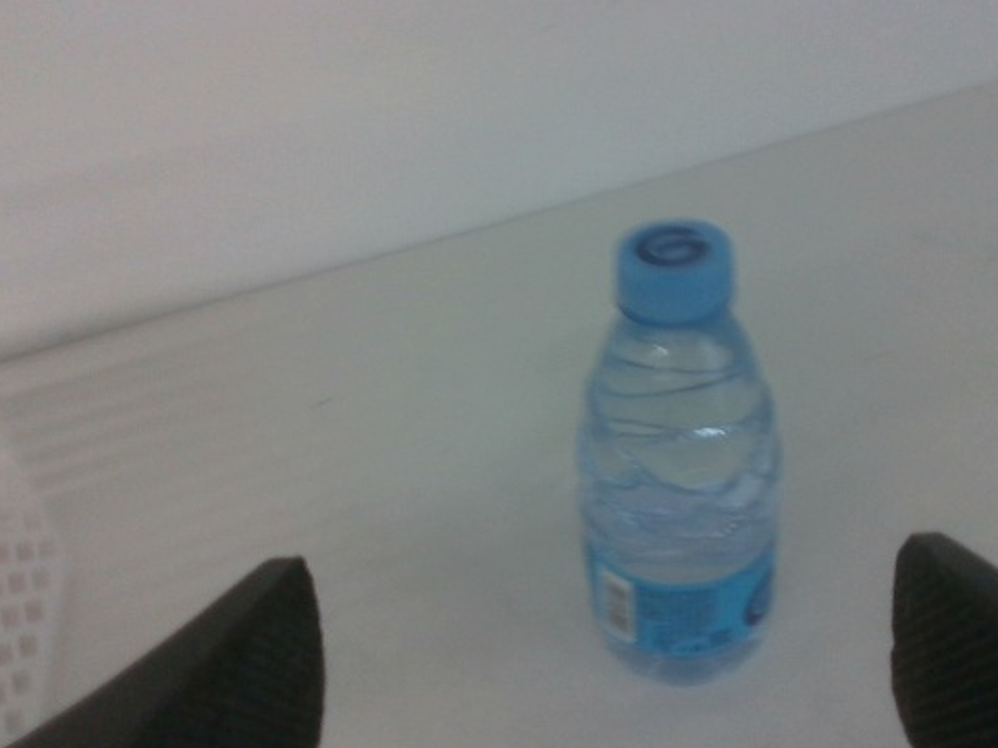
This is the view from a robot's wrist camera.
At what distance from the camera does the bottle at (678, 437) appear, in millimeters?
about 259 millimeters
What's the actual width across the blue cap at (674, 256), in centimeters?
about 3 centimeters
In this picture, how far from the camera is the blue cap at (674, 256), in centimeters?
about 25 centimeters
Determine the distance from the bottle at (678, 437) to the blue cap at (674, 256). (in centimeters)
about 5 centimeters
